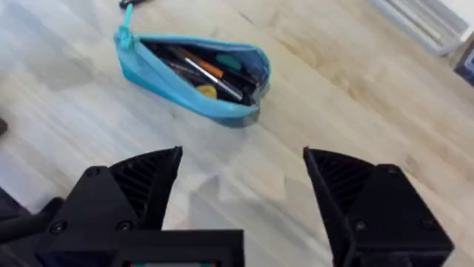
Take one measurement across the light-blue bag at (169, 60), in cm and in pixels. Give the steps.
Physical span ≈ 22.6 cm
Endpoints: (114, 42), (261, 91)
Apparent span = sqrt((261 - 114)^2 + (91 - 42)^2) = 155 px
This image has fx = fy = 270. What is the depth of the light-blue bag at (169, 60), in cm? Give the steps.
Distance = focal length * physical span / apparent span = 270 * 22.6 / 155 = 39.4 cm
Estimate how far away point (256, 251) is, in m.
0.404
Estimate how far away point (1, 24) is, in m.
0.440
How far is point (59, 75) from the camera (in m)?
0.431
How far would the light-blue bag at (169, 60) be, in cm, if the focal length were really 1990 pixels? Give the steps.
Distance = focal length * physical span / apparent span = 1990 * 22.6 / 155 = 290.2 cm
